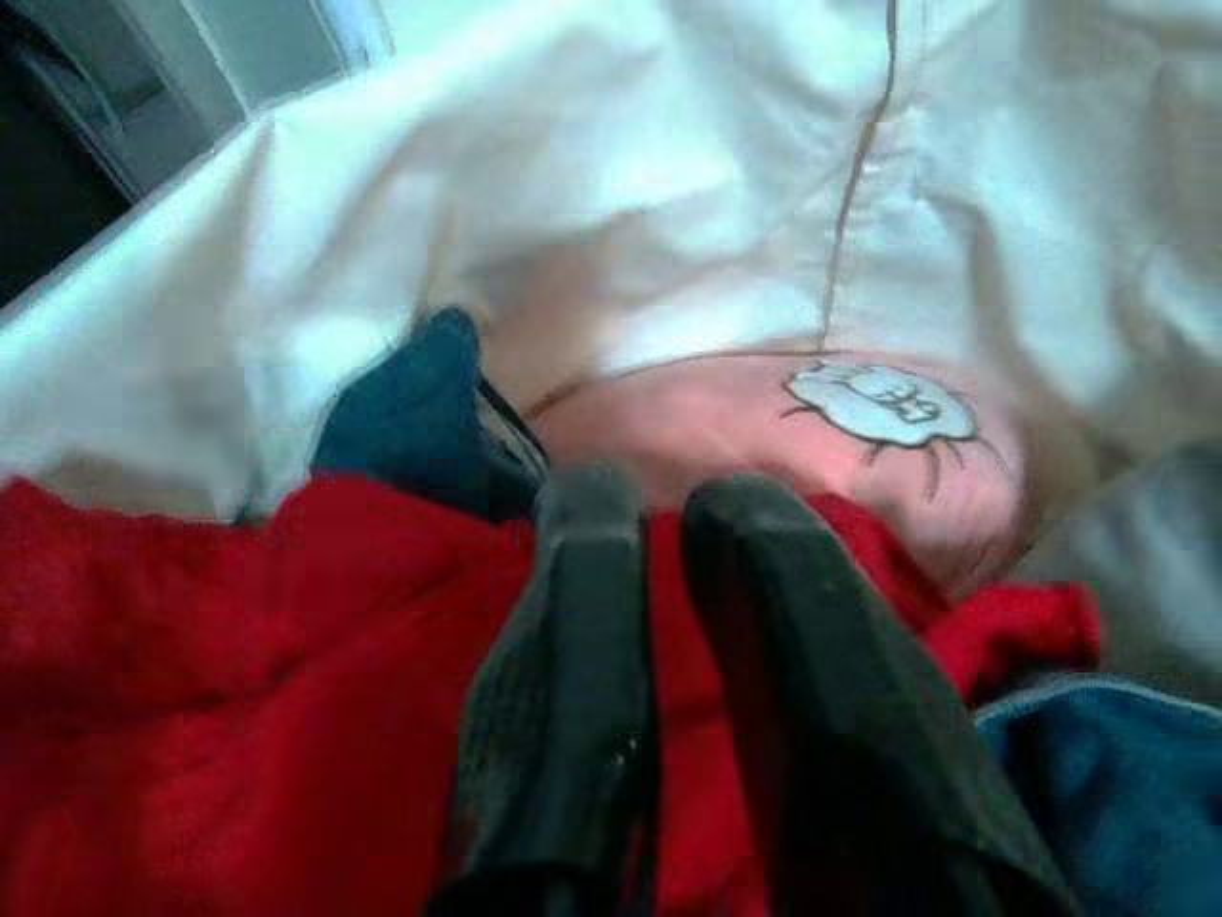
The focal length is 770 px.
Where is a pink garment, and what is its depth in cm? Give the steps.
Location: (892, 434)
Edges: (609, 378), (1028, 505)
Size in pixels = sqrt((1028 - 609)**2 + (505 - 378)**2) = 438 px
Real size ~ 17.7 cm
Distance from the camera = focal length * real size / size in pixels = 770 * 17.7 / 438 = 31.1 cm
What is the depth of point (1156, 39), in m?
0.187
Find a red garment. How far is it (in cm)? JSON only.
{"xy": [231, 702], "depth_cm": 18.2}
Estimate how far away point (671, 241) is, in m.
0.289
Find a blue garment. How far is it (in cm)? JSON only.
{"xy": [1114, 763], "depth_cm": 15.6}
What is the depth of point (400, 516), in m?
0.200
